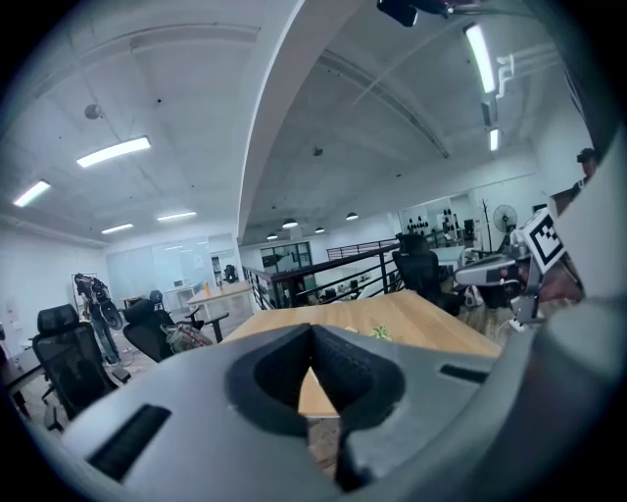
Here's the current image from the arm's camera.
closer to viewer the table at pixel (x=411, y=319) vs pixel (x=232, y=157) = The table at pixel (x=411, y=319).
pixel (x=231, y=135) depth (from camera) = 223 cm.
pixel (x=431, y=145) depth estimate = 311 cm.
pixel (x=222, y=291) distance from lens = 217 cm.
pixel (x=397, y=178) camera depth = 511 cm.
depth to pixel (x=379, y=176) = 502 cm.
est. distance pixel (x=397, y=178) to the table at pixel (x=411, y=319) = 626 cm.
